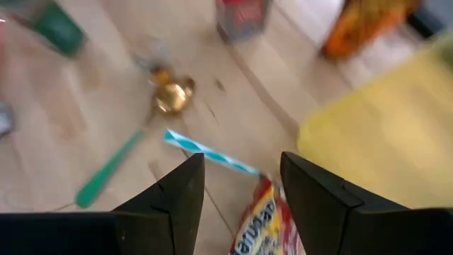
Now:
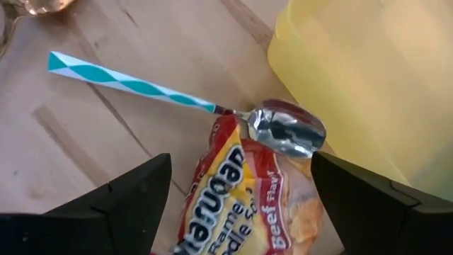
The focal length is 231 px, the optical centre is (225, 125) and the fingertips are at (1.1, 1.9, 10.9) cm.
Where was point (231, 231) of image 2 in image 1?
[262, 252]
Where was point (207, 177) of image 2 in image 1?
[251, 216]
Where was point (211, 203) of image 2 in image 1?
[253, 232]
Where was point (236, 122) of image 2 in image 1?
[271, 185]
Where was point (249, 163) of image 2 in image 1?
[278, 212]
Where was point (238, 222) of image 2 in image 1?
[268, 247]
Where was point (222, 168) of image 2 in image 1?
[261, 212]
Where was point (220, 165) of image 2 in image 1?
[260, 210]
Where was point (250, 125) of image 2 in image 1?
[281, 188]
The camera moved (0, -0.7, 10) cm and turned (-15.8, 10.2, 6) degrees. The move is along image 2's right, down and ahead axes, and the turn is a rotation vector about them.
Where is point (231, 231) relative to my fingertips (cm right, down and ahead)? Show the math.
Same point in image 1: (262, 252)
Lens distortion: small
Corrected for the turn = (262, 252) rotated by (15.8, -10.2, -6) degrees = (227, 175)
Parallax in y = 175 - 231 = -56 px
Pixels from centre = 175 - 125 = 50 px
Depth = (focal length * move down - pixels from centre * move ahead) / parallax = (231 * (-0.7) - 50 * 10) / (-56) = (-161.7 - 500) / (-56) = -661.7 / (-56) = 11.8 cm
Right of the camera = (x - centre x) * depth / focal length = (231 - 225) * 11.8 / 231 = 0.3 cm
Down from the camera = (y - centre y) * depth / focal length = (231 - 125) * 11.8 / 231 = 5.4 cm
From the fingertips = (right, down, depth) - fingertips = (0.3, 5.4, 11.8) - (1.1, 1.9, 10.9) = (-0.8, 3.5, 0.9) cm
Between the fingers? no
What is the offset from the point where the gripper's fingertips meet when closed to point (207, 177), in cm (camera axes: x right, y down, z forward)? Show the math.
Same point in image 1: (251, 216)
Lens distortion: small
Corrected for the turn = (251, 216) rotated by (15.8, -10.2, -6) degrees = (215, 147)
Parallax in y = 147 - 177 = -30 px
Pixels from centre = 147 - 125 = 22 px
Depth = (focal length * move down - pixels from centre * move ahead) / parallax = (231 * (-0.7) - 22 * 10) / (-30) = (-161.7 - 220) / (-30) = -381.7 / (-30) = 12.7 cm
Right of the camera = (x - centre x) * depth / focal length = (207 - 225) * 12.7 / 231 = -1.0 cm
Down from the camera = (y - centre y) * depth / focal length = (177 - 125) * 12.7 / 231 = 2.9 cm
From the fingertips = (right, down, depth) - fingertips = (-1.0, 2.9, 12.7) - (1.1, 1.9, 10.9) = (-2.1, 1.0, 1.8) cm
Between the fingers? maybe
